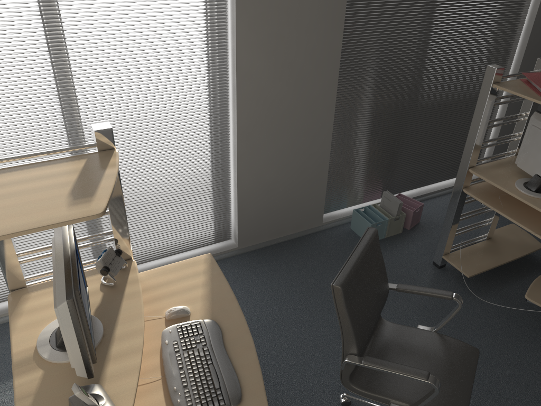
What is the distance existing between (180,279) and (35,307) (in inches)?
26.4

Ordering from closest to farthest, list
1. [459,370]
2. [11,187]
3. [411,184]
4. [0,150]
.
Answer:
[11,187] → [459,370] → [0,150] → [411,184]

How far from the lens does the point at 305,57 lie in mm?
3160

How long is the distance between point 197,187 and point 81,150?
2.77 ft

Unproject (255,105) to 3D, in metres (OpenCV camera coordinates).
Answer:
(-0.10, -0.65, 3.16)

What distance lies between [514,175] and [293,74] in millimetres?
1614

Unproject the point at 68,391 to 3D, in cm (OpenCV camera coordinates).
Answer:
(-71, 66, 164)

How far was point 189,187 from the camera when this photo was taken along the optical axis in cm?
332

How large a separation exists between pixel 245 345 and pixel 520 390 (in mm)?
1782

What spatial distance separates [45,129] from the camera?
8.80 feet

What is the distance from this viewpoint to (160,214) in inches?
130

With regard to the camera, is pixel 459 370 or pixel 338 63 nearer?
pixel 459 370

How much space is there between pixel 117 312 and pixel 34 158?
1.28 m

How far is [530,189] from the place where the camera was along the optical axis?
9.60 feet

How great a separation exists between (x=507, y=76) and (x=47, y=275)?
2.86 meters

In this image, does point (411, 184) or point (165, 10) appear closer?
point (165, 10)

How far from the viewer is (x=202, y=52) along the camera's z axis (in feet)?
9.86

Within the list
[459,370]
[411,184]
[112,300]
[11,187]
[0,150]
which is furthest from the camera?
[411,184]

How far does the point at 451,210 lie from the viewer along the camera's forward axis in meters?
3.39

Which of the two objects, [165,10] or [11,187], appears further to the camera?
[165,10]

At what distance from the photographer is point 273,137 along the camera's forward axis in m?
3.36

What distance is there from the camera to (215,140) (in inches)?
128

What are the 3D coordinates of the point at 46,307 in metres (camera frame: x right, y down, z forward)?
(-0.94, 0.44, 1.97)
